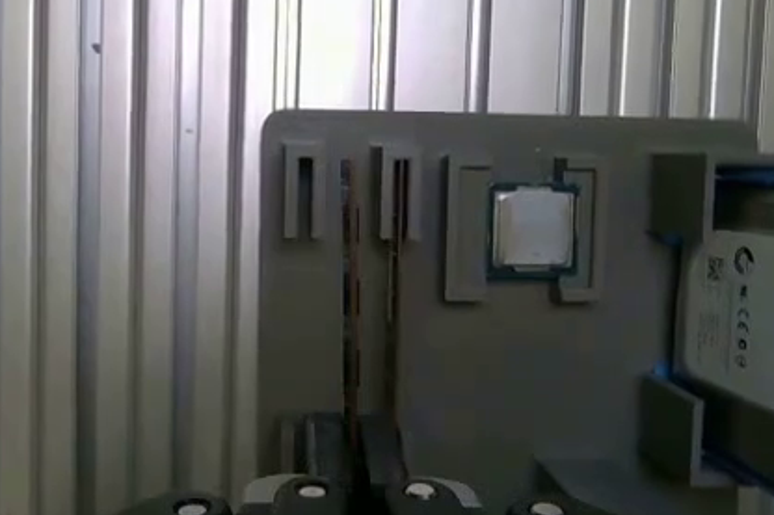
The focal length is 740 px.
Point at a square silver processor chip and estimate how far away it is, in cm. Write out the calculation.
Pixel: (533, 214)
Endpoints: (533, 186), (533, 270)
Apparent size = 270 - 186 = 84 px
Actual size ≈ 3.3 cm
Depth = focal length · actual size / apparent size = 740 · 3.3 / 84 = 29.1 cm
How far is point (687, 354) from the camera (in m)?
0.290
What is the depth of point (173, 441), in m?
0.304
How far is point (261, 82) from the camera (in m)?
0.297
